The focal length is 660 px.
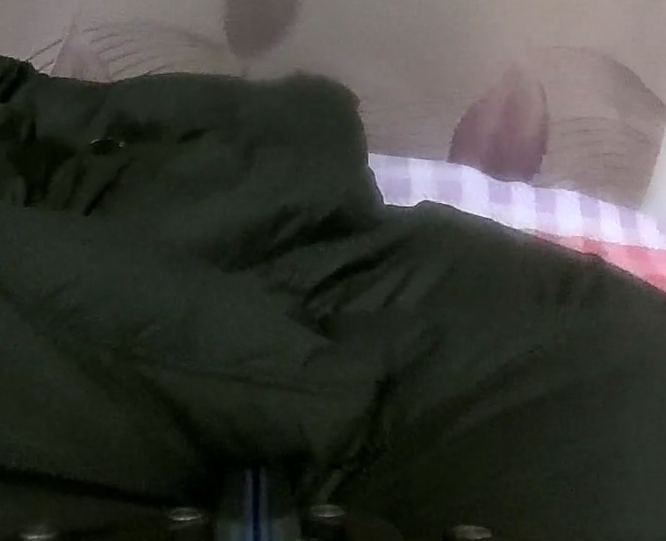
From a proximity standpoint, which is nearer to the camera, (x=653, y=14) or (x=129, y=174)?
(x=129, y=174)

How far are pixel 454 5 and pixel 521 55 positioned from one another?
4.4 centimetres

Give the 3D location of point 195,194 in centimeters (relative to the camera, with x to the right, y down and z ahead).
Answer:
(-4.5, -2.6, 21.5)

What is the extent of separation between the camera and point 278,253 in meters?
0.214

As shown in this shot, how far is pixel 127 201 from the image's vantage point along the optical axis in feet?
0.711

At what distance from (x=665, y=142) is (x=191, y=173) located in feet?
0.900

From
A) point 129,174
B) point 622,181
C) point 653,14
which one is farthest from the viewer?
point 622,181

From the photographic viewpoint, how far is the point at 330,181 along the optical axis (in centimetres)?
23.1

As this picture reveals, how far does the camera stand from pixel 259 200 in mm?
215

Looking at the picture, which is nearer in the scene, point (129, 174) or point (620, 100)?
point (129, 174)

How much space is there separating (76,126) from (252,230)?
112 mm

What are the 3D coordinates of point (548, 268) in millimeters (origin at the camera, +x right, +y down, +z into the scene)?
(75, -2, 222)

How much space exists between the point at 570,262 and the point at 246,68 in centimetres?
19.9

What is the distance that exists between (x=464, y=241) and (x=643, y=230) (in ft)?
0.567

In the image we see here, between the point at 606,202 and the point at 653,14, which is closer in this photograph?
the point at 653,14

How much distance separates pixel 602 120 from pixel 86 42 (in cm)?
29.3

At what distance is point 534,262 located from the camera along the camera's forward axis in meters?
0.224

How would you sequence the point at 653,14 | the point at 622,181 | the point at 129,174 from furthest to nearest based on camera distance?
1. the point at 622,181
2. the point at 653,14
3. the point at 129,174

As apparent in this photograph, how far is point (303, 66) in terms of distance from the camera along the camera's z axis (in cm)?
32.9

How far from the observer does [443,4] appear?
0.309m

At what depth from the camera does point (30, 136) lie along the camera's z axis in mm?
255

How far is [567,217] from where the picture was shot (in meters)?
0.334

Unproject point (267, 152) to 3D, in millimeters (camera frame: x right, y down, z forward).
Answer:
(-23, -42, 234)
